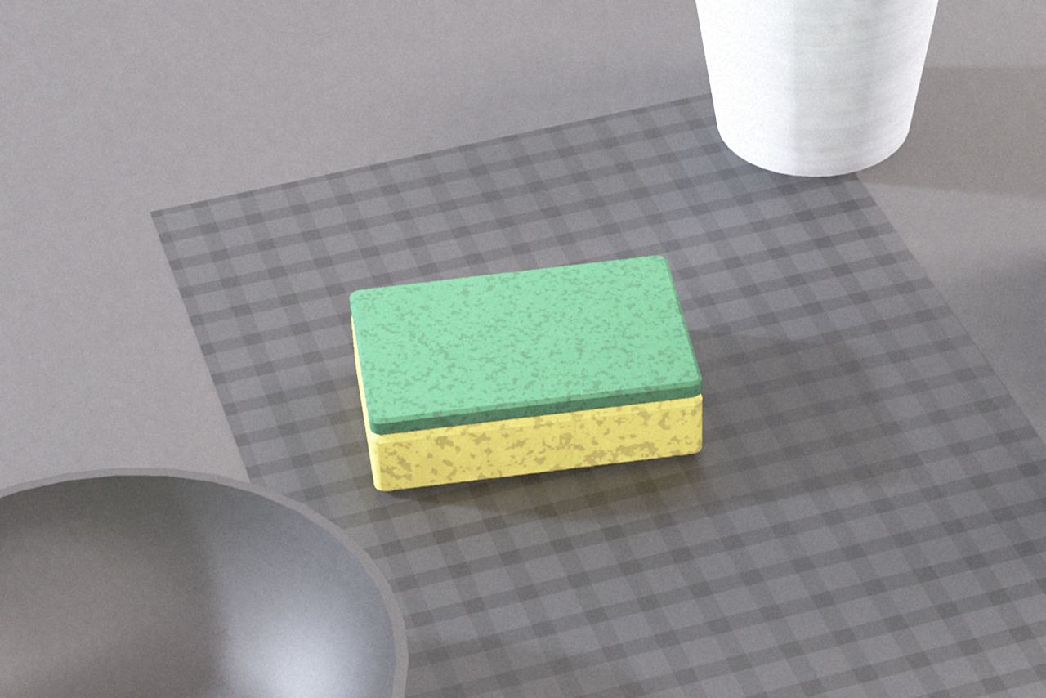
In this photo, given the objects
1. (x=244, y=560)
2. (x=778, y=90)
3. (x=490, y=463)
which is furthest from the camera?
(x=778, y=90)

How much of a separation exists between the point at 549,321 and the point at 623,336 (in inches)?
0.87

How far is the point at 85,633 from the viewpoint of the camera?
79.4cm

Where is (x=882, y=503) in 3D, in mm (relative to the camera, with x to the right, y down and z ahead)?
(99, 42, 836)

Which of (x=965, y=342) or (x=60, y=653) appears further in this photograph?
(x=965, y=342)

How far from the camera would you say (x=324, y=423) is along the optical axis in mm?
871

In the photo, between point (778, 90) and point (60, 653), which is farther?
point (778, 90)

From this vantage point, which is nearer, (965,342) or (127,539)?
(127,539)

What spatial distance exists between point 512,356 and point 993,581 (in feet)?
0.480

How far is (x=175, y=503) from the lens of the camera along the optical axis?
79.3 cm

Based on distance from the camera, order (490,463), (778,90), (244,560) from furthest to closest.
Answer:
(778,90) → (490,463) → (244,560)

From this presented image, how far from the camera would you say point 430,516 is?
0.839 m

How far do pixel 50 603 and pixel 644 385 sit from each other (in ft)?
0.563

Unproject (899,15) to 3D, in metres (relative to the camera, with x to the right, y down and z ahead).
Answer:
(0.113, -0.100, 0.916)

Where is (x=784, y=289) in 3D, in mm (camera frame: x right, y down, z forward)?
(78, -18, 911)

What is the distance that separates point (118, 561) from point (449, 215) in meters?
0.197

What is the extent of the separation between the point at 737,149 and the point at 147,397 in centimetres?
20.9

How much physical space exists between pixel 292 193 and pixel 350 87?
0.061m

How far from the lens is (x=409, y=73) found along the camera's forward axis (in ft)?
3.314

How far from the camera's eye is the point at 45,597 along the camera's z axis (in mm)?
794

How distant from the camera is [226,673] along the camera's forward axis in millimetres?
785

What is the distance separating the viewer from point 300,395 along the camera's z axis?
88.2 centimetres

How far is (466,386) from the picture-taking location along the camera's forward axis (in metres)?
0.839
